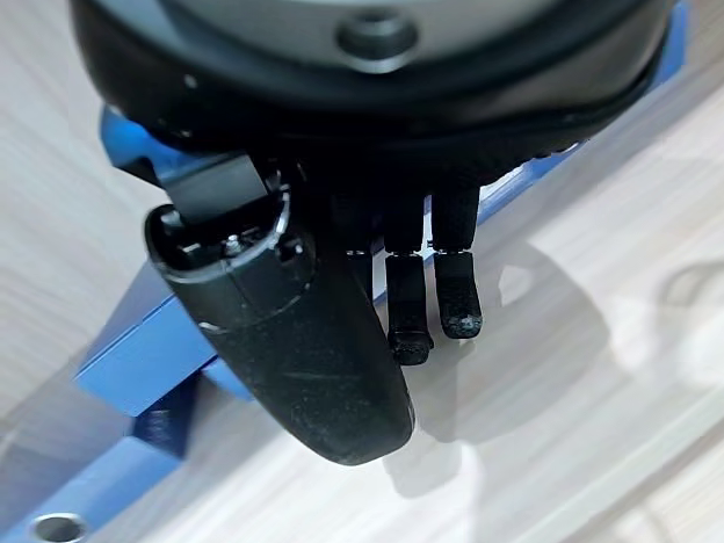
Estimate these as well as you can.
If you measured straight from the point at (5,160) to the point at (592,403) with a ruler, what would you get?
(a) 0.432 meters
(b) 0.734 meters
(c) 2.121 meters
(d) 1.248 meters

a

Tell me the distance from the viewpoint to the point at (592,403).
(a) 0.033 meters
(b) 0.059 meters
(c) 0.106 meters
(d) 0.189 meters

c

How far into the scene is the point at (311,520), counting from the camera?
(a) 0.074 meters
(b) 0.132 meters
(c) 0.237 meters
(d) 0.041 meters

b

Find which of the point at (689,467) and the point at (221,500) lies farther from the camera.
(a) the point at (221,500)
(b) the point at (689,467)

a

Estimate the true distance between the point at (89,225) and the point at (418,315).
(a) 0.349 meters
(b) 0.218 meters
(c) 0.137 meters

a

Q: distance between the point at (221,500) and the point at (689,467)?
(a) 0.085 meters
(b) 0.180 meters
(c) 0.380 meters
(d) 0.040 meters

b

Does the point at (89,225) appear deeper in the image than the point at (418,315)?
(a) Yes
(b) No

a

